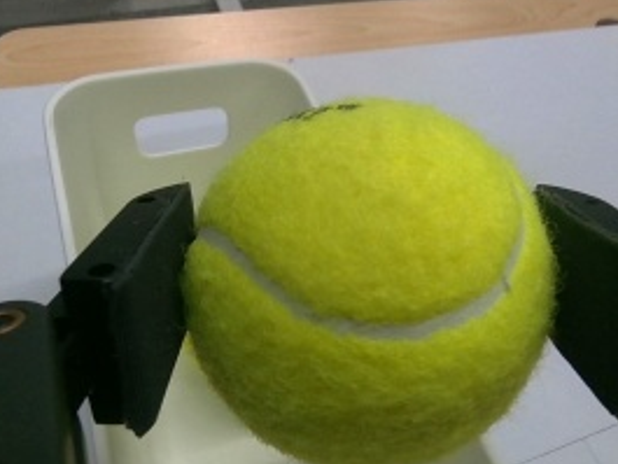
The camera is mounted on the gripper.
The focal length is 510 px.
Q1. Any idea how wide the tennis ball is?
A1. Approximately 5.5 cm.

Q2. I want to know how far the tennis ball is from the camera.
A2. Approximately 6.2 cm.

